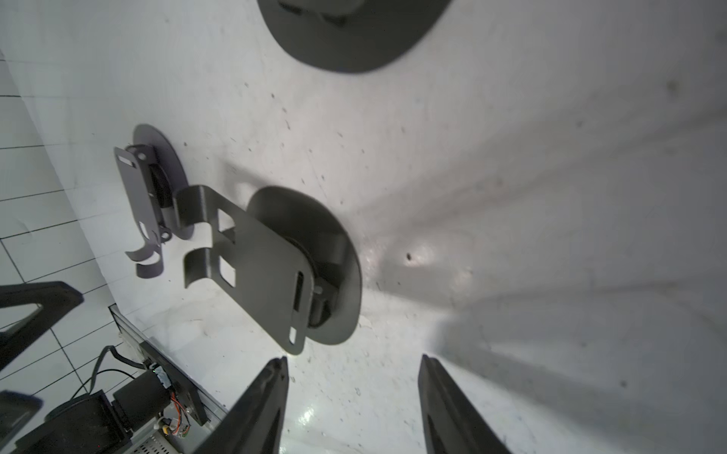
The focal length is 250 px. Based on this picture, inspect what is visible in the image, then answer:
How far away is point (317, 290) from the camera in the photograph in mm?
108

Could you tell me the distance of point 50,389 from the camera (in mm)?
513

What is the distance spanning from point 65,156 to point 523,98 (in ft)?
1.842

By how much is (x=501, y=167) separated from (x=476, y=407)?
3.40 inches

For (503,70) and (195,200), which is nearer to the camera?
(503,70)

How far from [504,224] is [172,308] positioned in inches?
14.05

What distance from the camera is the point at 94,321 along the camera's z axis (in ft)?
1.835

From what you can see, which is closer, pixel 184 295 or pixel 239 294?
pixel 239 294

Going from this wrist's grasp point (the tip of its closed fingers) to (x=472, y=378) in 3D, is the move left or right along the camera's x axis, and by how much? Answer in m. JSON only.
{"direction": "right", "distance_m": 0.045}

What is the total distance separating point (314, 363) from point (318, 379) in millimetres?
12

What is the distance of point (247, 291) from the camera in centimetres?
13.2

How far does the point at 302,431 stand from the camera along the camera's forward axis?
20.0 centimetres

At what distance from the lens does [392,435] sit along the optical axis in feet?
0.444

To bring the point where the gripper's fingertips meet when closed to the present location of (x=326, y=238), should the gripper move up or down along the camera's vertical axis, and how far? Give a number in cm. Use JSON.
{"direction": "up", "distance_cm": 4.6}

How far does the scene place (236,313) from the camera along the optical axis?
20.0 cm

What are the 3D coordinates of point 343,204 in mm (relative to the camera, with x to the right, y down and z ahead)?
(-4, -9, 104)

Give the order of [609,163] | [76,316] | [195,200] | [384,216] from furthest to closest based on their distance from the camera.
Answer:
[76,316] > [195,200] > [384,216] > [609,163]

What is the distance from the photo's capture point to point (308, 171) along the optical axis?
0.109 meters

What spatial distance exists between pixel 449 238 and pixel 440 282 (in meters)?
0.017

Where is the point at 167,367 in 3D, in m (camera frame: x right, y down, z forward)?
(-0.287, 0.203, 0.393)

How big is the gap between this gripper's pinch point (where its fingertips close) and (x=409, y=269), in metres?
0.041

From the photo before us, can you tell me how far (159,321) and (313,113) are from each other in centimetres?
39.8

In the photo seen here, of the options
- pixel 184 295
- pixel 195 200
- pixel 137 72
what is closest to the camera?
pixel 195 200

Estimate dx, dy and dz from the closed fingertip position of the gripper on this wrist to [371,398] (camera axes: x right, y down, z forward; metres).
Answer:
(0.009, 0.035, 0.041)

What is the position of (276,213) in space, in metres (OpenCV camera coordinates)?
(-0.039, -0.006, 0.130)

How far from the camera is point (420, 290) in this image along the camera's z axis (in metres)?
0.097

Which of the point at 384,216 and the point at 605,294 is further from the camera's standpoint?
the point at 384,216
